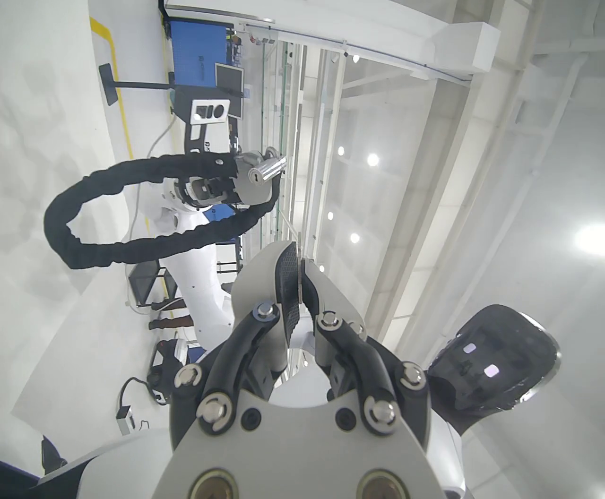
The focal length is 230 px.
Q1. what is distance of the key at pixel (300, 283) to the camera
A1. 0.12 meters

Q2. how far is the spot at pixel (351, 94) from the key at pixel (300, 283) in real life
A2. 5.69 meters

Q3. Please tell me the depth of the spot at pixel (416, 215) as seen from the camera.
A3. 4.56 meters

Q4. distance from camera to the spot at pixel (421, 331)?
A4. 4.91 meters

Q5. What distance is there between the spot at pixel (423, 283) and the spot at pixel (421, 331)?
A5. 1.07 meters

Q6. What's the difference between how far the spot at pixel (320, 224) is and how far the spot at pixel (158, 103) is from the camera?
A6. 2.71 meters

